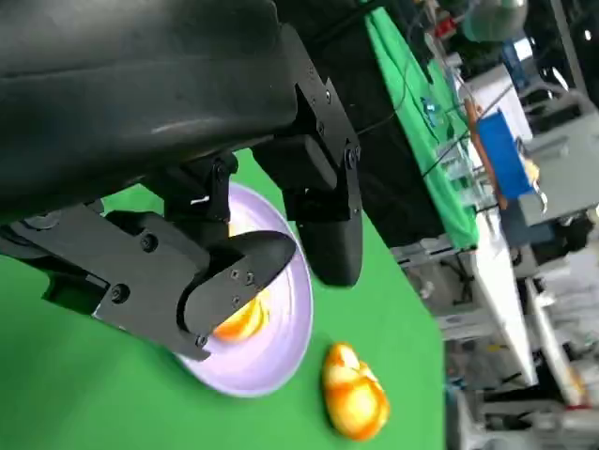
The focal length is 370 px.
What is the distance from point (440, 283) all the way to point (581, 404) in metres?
1.172

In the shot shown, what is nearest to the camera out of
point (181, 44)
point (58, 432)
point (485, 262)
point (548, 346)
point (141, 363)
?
point (181, 44)

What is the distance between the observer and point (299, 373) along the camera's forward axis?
0.391 meters

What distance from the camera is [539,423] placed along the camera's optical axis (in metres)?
2.219

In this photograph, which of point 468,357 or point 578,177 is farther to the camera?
point 468,357

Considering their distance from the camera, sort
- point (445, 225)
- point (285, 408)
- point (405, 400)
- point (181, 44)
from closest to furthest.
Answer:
point (181, 44), point (285, 408), point (405, 400), point (445, 225)

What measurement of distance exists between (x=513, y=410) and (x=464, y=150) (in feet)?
8.345

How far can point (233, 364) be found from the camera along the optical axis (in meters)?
0.324

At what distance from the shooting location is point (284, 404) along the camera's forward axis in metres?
0.358

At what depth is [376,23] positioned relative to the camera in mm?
848

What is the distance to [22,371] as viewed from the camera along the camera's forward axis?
0.209 m

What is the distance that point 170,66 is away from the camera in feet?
0.204

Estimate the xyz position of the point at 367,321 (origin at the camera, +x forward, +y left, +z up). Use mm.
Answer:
(545, -100, -143)

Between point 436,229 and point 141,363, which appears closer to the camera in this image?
point 141,363

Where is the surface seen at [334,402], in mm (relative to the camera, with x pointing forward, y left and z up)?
(395, -38, -192)

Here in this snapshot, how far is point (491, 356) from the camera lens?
10.235 ft

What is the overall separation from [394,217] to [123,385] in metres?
0.909

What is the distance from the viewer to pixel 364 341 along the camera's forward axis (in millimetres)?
518

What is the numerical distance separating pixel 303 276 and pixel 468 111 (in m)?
1.047

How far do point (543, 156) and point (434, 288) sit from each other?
1.647 metres

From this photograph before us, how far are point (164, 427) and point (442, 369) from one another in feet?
2.001

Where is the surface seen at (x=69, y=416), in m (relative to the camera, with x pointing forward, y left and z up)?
(0.219, 0.137, -0.114)

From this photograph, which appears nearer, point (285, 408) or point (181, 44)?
point (181, 44)
